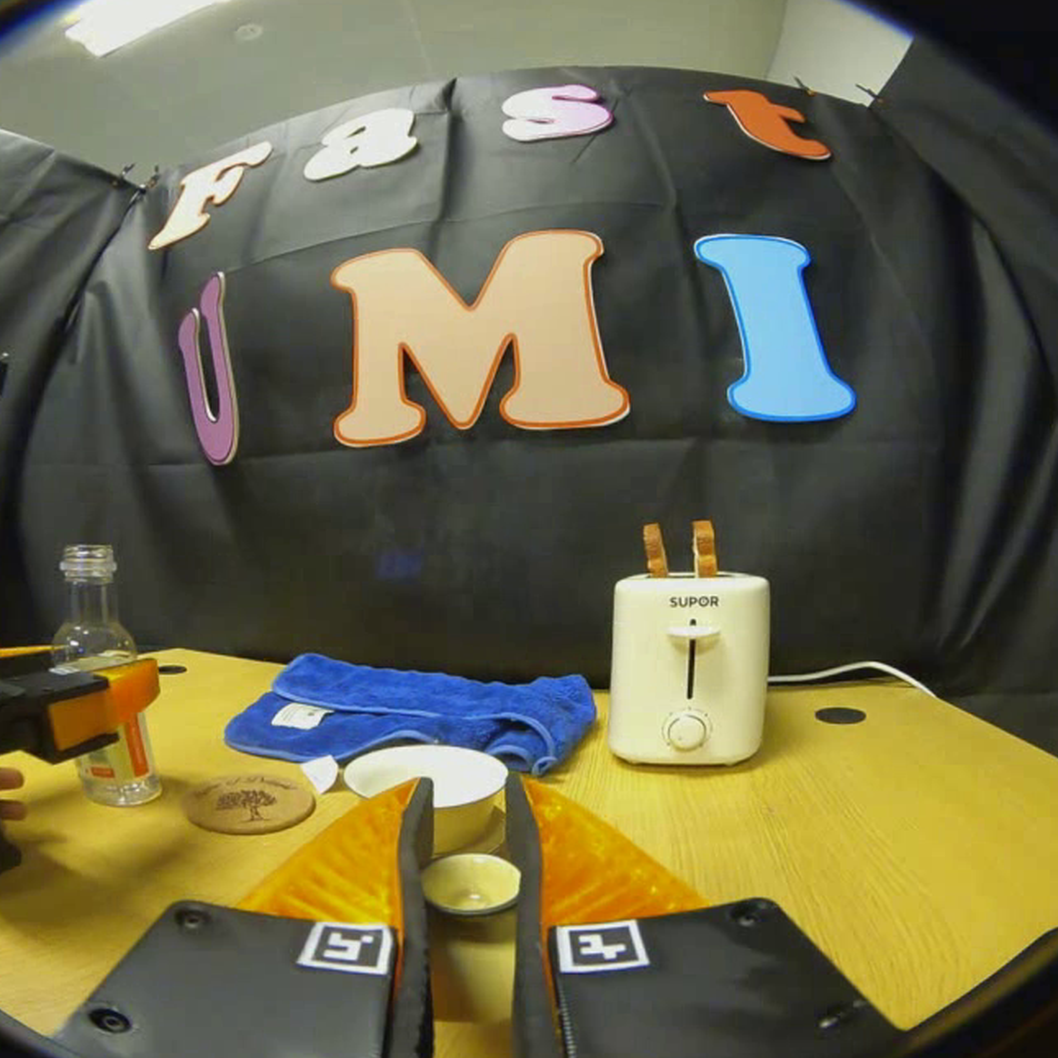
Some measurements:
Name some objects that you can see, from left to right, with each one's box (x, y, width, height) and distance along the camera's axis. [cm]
colorful letter cutout: [179, 274, 60, 191]; 75.9 cm
round wooden coaster: [183, 775, 131, 59]; 30.9 cm
blue towel: [226, 653, 370, 123]; 50.3 cm
colorful letter cutout: [331, 229, 300, 218]; 59.8 cm
white toaster: [606, 573, 164, 192]; 36.6 cm
colorful letter cutout: [694, 234, 161, 187]; 51.6 cm

